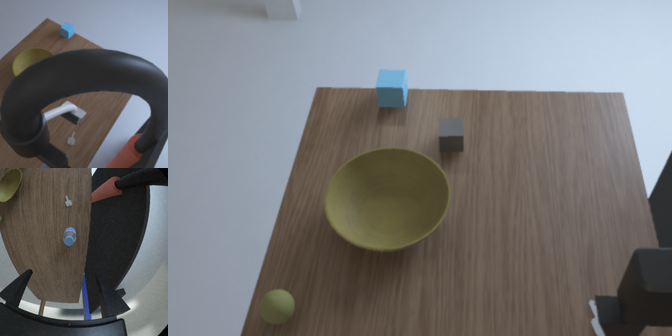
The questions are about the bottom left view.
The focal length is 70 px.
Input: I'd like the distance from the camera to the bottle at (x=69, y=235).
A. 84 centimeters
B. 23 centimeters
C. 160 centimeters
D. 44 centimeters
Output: B
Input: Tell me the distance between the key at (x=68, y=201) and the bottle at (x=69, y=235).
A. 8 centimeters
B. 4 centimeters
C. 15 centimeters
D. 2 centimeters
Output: C
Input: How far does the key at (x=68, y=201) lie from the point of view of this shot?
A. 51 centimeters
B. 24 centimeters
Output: B
